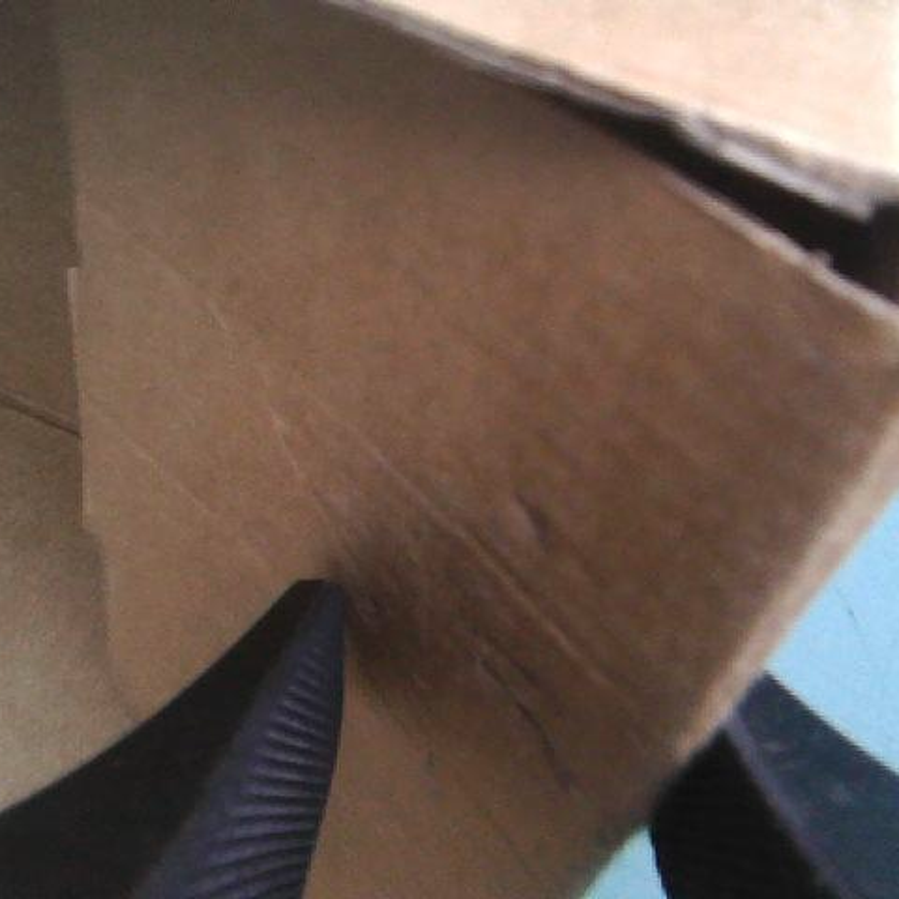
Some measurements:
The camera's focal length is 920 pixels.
To point straight at the box at 499,375, the robot's hand shifts in its camera picture up.
